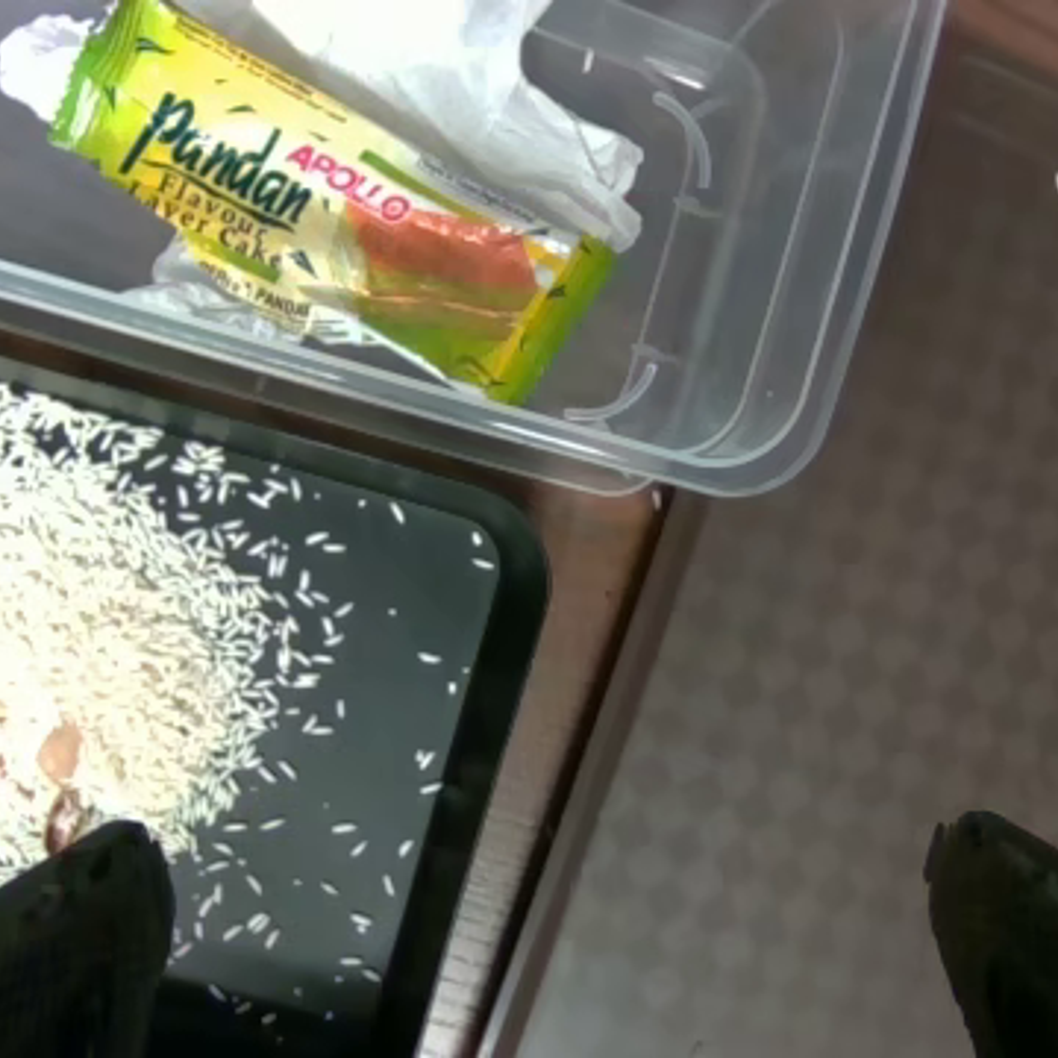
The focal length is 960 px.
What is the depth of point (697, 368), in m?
0.281
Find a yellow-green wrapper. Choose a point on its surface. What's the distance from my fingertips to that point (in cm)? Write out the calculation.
Where the fingertips would meet: pixel (533, 869), depth ≈ 9.5 cm
Yellow-green wrapper: pixel (330, 221), depth ≈ 24.7 cm
Ahead = object depth − fingertip depth = 24.7 − 9.5 = 15.2 cm
Right of the fingertips ≈ -5.4 cm
Down from the fingertips ≈ -11.4 cm
Total distance = √(ahead² + right² + down²) = √(15.2² + (-5.4)² + (-11.4)²) = 19.8 cm
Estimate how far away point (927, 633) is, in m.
0.308
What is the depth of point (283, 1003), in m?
0.287
